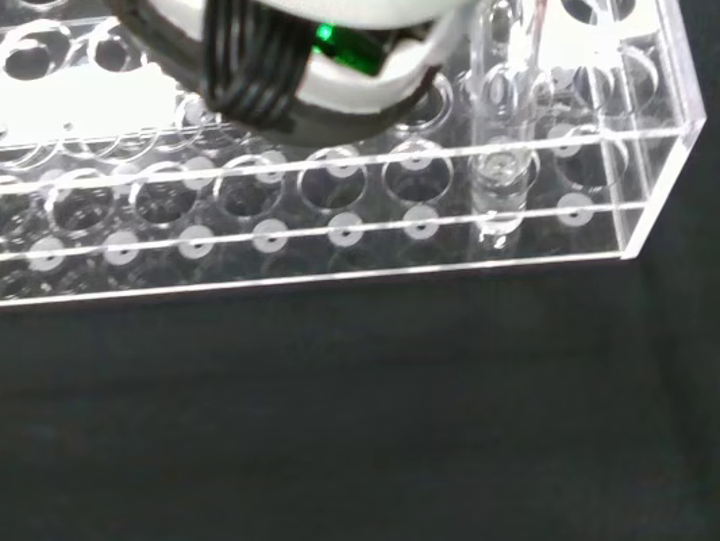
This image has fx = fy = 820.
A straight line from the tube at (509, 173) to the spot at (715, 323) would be 7.8 cm long.
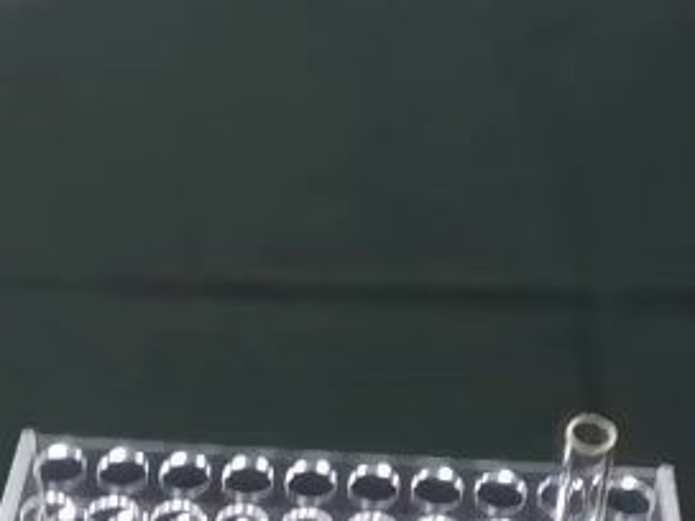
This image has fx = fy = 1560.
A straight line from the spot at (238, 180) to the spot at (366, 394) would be 18.6 cm long.
